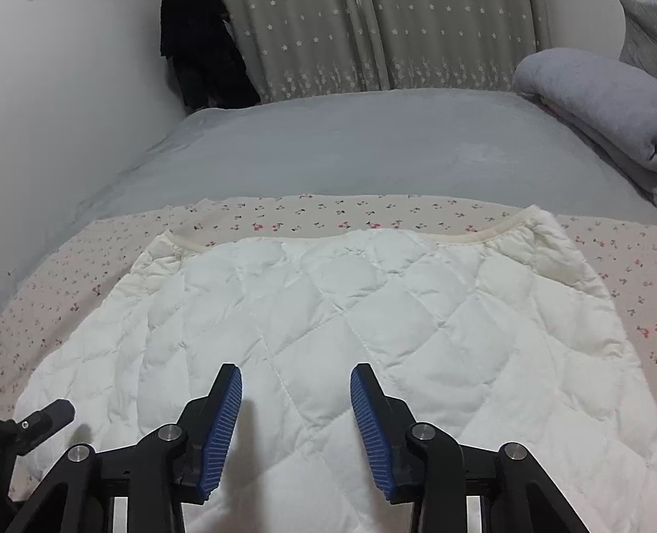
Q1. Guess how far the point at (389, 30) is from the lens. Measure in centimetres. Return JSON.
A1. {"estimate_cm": 165.6}

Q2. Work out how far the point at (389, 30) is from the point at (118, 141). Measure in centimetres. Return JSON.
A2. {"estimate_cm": 181.2}

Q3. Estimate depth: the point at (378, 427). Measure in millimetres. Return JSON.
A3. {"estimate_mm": 88}

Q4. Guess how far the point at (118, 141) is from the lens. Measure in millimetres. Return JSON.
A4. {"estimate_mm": 1408}

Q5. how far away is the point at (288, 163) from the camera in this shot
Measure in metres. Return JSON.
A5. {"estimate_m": 0.615}

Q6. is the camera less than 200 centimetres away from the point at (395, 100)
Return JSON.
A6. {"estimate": true}

